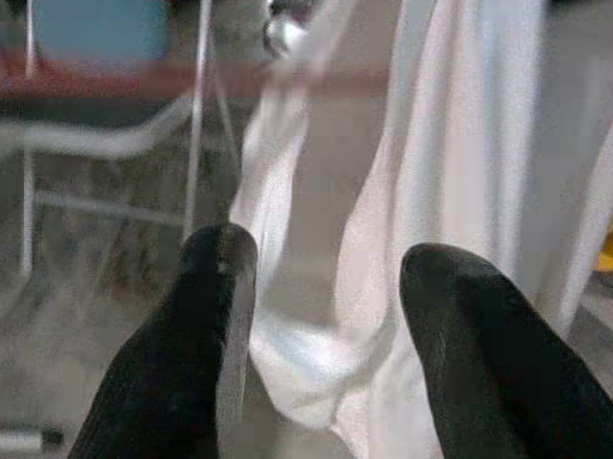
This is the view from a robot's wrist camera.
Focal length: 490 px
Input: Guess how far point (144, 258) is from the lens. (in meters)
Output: 1.125 m
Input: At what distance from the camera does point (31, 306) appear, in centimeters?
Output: 101.5 cm
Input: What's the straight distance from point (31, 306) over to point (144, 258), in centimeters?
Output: 25.2 cm
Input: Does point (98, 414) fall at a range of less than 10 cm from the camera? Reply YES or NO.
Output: YES
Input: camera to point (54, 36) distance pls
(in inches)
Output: 37.0 in
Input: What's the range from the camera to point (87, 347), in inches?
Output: 36.9 in
